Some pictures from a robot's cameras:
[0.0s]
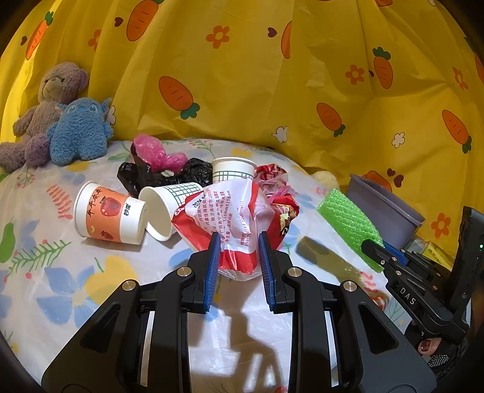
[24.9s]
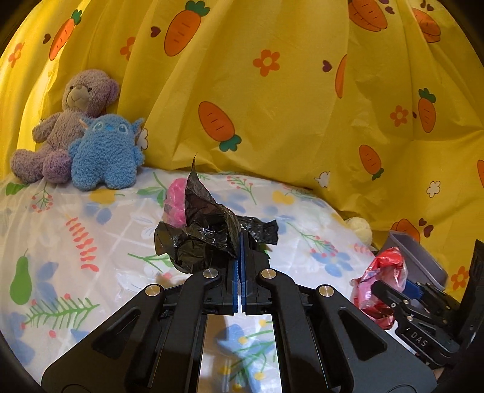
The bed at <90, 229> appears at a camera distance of 22.5 centimetres.
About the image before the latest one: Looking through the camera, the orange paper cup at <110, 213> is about 15.9 centimetres away.
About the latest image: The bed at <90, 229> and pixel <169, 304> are 26.7 centimetres apart.
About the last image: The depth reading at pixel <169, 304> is 6.5 centimetres.
